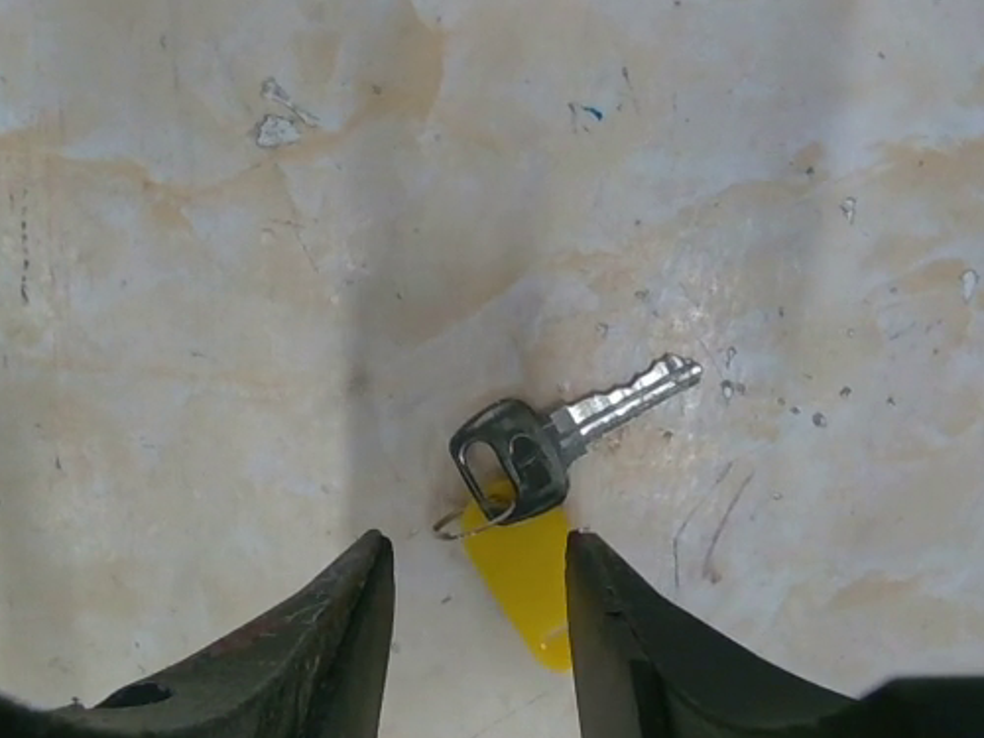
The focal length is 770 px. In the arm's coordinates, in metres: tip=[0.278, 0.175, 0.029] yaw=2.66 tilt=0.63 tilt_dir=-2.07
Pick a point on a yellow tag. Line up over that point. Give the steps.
Yellow tag: at (530, 575)
Spot straight below the gripper: (484, 517)
Gap right in the picture ≈ 0.010 m
Gap up in the picture ≈ -0.013 m
Picture right, in the arm's axes = (cos(yaw), sin(yaw)) = (cos(2.66), sin(2.66)) = (-0.886, 0.463)
Picture up, in the arm's axes = (-sin(yaw), cos(yaw)) = (-0.463, -0.886)
Move = gap right × picture right + gap up × picture up = 0.010 × (-0.886, 0.463) + (-0.013) × (-0.463, -0.886) = (-0.003, 0.016) m
New position = tip + move = (0.278, 0.175) + (-0.003, 0.016) = (0.275, 0.191) m
Distance to move = √((-0.003)² + 0.016²) = 0.016 m
Lined up before moving (within 0.02 m)? 0.016 < 0.02, so yes
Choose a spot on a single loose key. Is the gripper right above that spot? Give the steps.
Single loose key: at (552, 441)
Spot straight below the gripper: (484, 517)
Gap right in the picture ≈ 0.014 m
Gap up in the picture ≈ 0.017 m
Picture right, in the arm's axes = (cos(yaw), sin(yaw)) = (cos(2.66), sin(2.66)) = (-0.886, 0.463)
Picture up, in the arm's axes = (-sin(yaw), cos(yaw)) = (-0.463, -0.886)
Move = gap right × picture right + gap up × picture up = 0.014 × (-0.886, 0.463) + 0.017 × (-0.463, -0.886) = (-0.020, -0.009) m
New position = tip + move = (0.278, 0.175) + (-0.020, -0.009) = (0.258, 0.166) m
Distance to move = √((-0.020)² + (-0.009)²) = 0.022 m
Lined up (within 0.02 m)? 0.022 ≥ 0.02, so no
